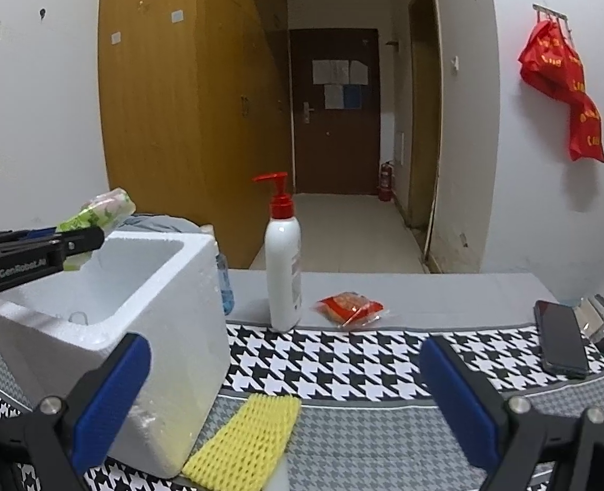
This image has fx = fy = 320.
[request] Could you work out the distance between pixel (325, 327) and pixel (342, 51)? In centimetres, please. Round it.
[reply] 371 cm
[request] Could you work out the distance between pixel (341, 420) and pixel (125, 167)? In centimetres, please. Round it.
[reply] 159 cm
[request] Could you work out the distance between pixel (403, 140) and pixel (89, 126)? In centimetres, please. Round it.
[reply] 271 cm
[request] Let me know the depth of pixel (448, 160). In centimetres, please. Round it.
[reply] 174 cm
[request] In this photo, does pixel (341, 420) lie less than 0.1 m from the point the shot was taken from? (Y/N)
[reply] N
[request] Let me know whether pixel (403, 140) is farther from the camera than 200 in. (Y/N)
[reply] N
